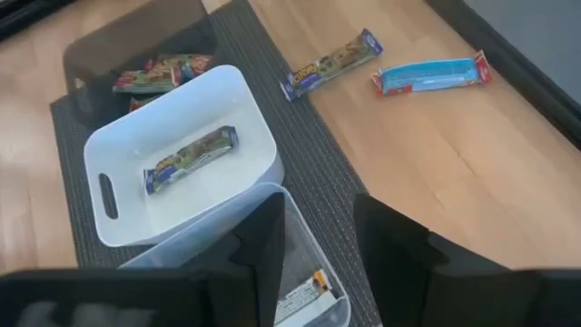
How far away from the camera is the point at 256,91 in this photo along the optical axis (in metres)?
0.405

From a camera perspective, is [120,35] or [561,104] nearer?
[561,104]

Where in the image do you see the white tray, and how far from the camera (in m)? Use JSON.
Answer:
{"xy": [218, 102], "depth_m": 0.367}

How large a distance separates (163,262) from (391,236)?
30.4 cm

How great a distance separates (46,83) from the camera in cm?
49.3

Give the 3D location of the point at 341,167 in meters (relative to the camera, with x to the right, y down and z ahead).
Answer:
(0.061, 0.004, 0.346)

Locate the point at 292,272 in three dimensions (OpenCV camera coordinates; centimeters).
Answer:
(0.3, 11.6, 31.6)

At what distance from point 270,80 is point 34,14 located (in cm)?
50.5

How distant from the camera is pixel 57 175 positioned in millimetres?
422

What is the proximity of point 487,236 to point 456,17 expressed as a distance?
0.271 metres

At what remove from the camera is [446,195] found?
31.4 cm

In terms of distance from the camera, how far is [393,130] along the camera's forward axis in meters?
0.350

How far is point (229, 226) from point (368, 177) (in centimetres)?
16.7

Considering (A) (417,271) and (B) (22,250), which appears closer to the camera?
(A) (417,271)

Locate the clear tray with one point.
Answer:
[304,286]

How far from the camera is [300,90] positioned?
1.243ft

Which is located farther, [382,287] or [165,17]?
[165,17]

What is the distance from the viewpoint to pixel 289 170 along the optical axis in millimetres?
358

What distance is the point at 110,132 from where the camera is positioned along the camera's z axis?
1.109ft
